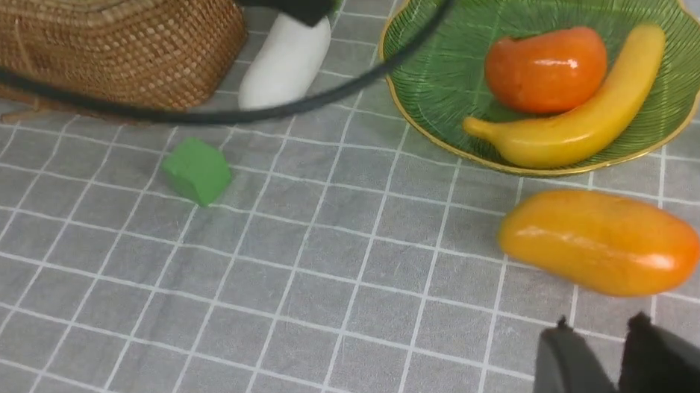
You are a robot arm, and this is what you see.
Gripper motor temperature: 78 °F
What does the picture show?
A grey tablecloth with white grid lines holds a bowl with a banana and a round orange-red fruit, a large yellow-orange fruit, a small green block, a white object and part of a woven basket, with a blurry dark cable across the top.
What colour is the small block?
Green
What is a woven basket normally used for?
It is used for holding or carrying things.
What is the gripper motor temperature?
The gripper motor temperature is 78 °F.
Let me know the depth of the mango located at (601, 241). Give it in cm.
Maybe 42.1 cm.
